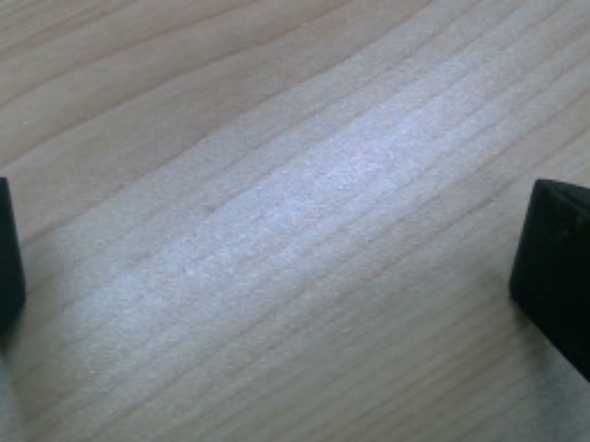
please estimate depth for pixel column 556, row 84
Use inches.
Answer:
4.8
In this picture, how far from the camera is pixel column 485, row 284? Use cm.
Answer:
10.4
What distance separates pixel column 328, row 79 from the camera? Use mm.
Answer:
116
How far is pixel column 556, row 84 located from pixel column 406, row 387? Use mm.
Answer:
79
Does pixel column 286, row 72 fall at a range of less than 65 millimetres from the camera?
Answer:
no
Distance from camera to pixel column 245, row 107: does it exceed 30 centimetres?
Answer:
no
